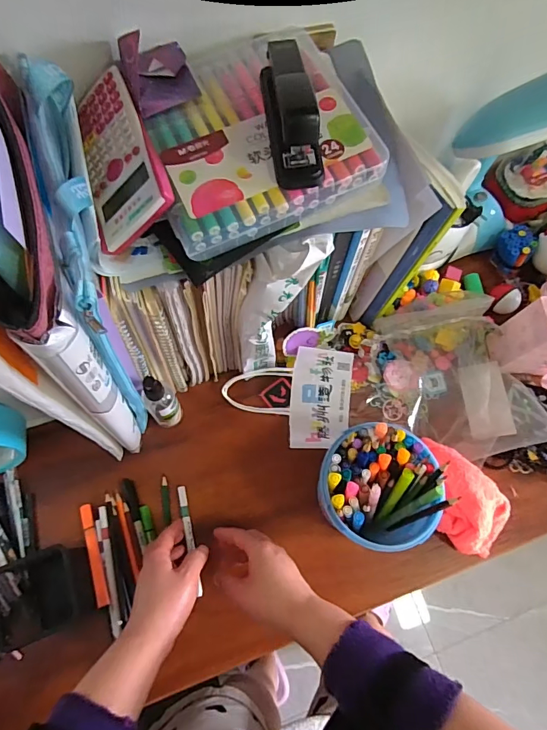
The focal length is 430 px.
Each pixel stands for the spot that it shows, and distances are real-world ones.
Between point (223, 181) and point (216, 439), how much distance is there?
358mm

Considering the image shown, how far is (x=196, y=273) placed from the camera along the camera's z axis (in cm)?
36.2

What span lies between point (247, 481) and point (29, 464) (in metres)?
0.29

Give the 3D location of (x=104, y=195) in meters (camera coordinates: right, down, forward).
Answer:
(-0.147, -0.148, 0.371)

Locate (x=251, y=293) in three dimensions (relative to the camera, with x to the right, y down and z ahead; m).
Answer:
(-0.022, -0.071, 0.424)

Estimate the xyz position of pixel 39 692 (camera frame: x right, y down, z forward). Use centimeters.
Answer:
(-26.8, 37.4, 48.7)

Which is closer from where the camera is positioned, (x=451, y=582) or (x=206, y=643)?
(x=206, y=643)

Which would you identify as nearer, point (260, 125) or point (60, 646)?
point (260, 125)

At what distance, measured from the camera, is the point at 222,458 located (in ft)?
1.93

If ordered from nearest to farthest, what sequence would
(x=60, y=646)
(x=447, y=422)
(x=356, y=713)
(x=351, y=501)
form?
(x=356, y=713) → (x=351, y=501) → (x=60, y=646) → (x=447, y=422)

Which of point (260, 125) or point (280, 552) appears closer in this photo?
point (260, 125)

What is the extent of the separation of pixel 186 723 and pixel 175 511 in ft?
0.88

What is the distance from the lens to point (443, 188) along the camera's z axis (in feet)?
1.41

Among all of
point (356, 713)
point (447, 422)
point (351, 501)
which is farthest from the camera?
point (447, 422)

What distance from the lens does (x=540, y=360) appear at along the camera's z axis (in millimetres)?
586

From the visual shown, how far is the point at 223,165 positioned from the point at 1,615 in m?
0.55

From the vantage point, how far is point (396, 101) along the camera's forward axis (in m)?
0.59

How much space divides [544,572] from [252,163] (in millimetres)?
1418

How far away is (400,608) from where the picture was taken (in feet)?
4.02

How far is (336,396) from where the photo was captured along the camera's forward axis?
0.56m

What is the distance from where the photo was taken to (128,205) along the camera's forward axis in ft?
1.15

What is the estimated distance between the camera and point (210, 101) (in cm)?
37.8

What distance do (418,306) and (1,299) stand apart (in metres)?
0.56
